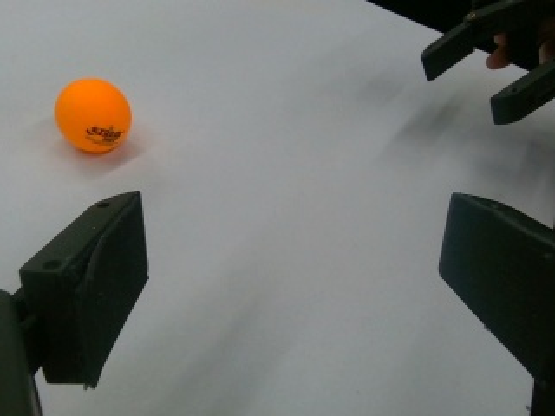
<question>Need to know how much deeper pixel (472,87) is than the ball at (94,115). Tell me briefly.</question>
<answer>About 19.5 cm further away.</answer>
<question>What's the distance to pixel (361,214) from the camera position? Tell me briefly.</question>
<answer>Estimated at 23.5 cm.</answer>
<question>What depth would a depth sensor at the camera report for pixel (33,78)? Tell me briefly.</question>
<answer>Depth: 24.6 cm.</answer>
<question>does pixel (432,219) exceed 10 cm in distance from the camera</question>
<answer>yes</answer>
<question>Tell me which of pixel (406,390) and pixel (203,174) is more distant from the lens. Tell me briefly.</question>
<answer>Looks like pixel (203,174).</answer>
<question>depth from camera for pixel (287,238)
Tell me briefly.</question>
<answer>Close to 20.9 cm.</answer>
